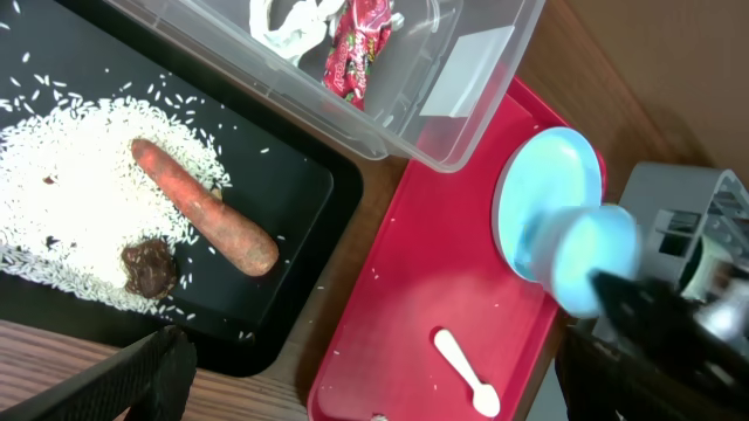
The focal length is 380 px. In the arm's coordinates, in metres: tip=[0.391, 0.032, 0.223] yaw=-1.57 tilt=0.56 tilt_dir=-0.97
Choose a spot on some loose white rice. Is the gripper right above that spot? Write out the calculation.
Loose white rice: pixel (81, 176)
Where the gripper would land: (241, 217)
Error right in the picture ≈ -0.098 m
Error up in the picture ≈ 0.032 m
Picture right, in the arm's axes = (cos(yaw), sin(yaw)) = (cos(-1.57), sin(-1.57)) = (0.001, -1.000)
Picture up, in the arm's axes = (-sin(yaw), cos(yaw)) = (1.000, 0.001)
Move = error right × picture right + error up × picture up = -0.098 × (0.001, -1.000) + 0.032 × (1.000, 0.001) = (0.032, 0.098) m
New position = tip + move = (0.391, 0.032) + (0.032, 0.098) = (0.423, 0.130) m
Distance to move = √(0.032² + 0.098²) = 0.103 m
Lined up (within 0.02 m)? 0.103 ≥ 0.02, so no
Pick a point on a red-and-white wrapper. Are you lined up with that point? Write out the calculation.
Red-and-white wrapper: pixel (356, 53)
Where the gripper would land: (241, 217)
Error right in the picture ≈ 0.086 m
Error up in the picture ≈ 0.124 m
Picture right, in the arm's axes = (cos(yaw), sin(yaw)) = (cos(-1.57), sin(-1.57)) = (0.001, -1.000)
Picture up, in the arm's axes = (-sin(yaw), cos(yaw)) = (1.000, 0.001)
Move = error right × picture right + error up × picture up = 0.086 × (0.001, -1.000) + 0.124 × (1.000, 0.001) = (0.124, -0.086) m
New position = tip + move = (0.391, 0.032) + (0.124, -0.086) = (0.515, -0.054) m
Distance to move = √(0.124² + (-0.086)²) = 0.151 m
Lined up (within 0.02 m)? 0.151 ≥ 0.02, so no
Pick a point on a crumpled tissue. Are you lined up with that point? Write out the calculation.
Crumpled tissue: pixel (293, 21)
Where the gripper would land: (241, 217)
Error right in the picture ≈ 0.038 m
Error up in the picture ≈ 0.140 m
Picture right, in the arm's axes = (cos(yaw), sin(yaw)) = (cos(-1.57), sin(-1.57)) = (0.001, -1.000)
Picture up, in the arm's axes = (-sin(yaw), cos(yaw)) = (1.000, 0.001)
Move = error right × picture right + error up × picture up = 0.038 × (0.001, -1.000) + 0.140 × (1.000, 0.001) = (0.140, -0.038) m
New position = tip + move = (0.391, 0.032) + (0.140, -0.038) = (0.531, -0.006) m
Distance to move = √(0.140² + (-0.038)²) = 0.145 m
Lined up (within 0.02 m)? 0.145 ≥ 0.02, so no
